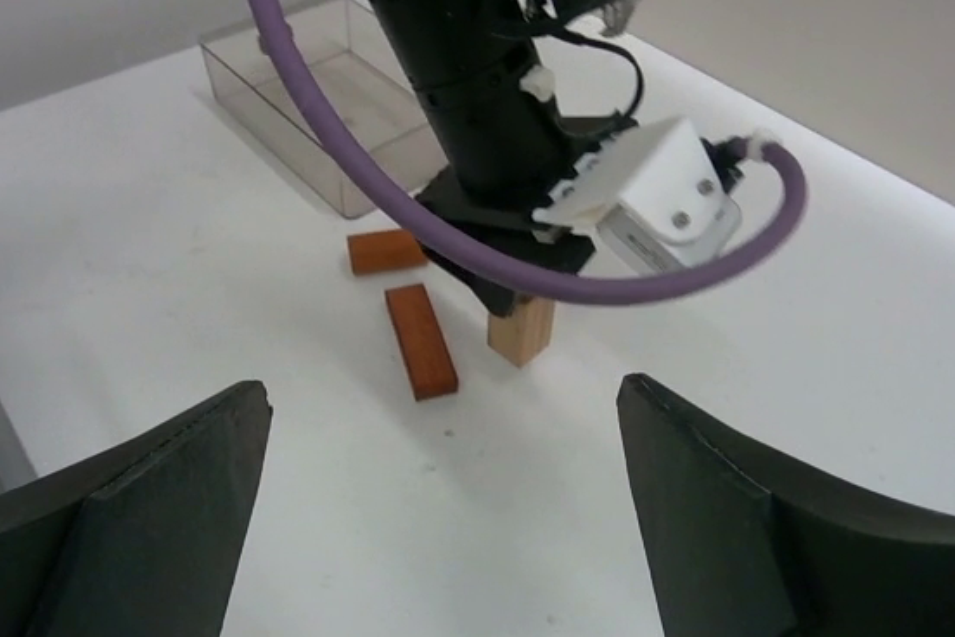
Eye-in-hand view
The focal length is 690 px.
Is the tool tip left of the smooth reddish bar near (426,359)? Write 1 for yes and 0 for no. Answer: 0
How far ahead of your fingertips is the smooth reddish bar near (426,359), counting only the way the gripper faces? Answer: 180 millimeters
